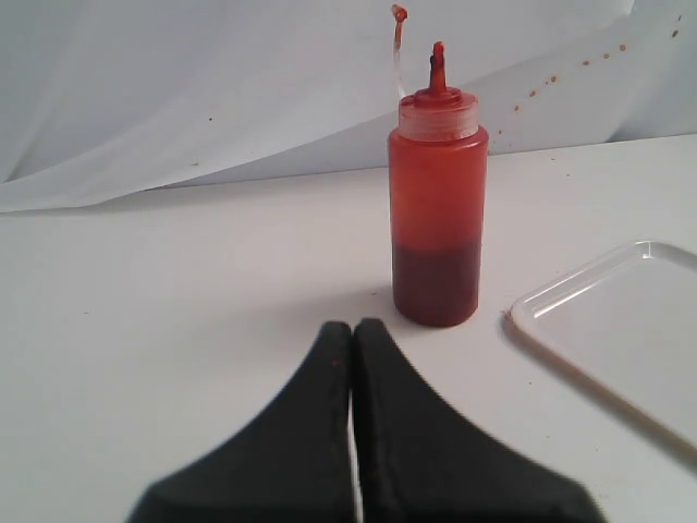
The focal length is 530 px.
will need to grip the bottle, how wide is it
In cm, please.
approx. 6.5 cm

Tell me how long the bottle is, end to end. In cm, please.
approx. 20.0 cm

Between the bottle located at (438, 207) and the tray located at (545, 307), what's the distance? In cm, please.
approx. 13.0 cm

